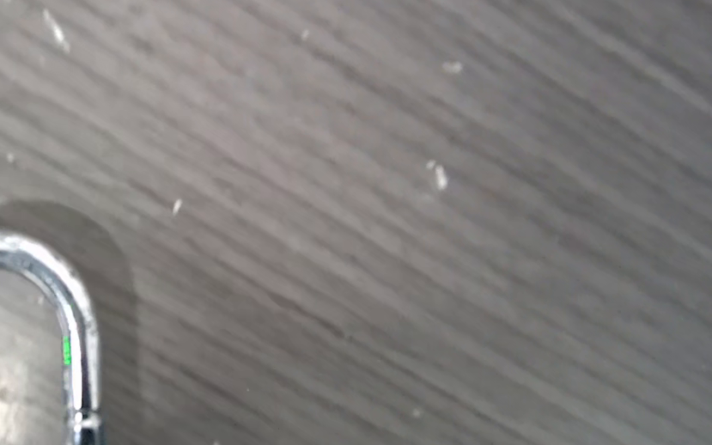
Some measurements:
- Where along the depth axis is pixel (x=489, y=252), counting from the camera in cm? Return JSON.
- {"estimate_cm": 10}
- How far does the camera sit from pixel (x=353, y=441) in cm? Return JSON.
- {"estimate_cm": 10}
- Is pixel (x=45, y=439) further back in the scene than pixel (x=710, y=120)? Return JSON.
- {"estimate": false}
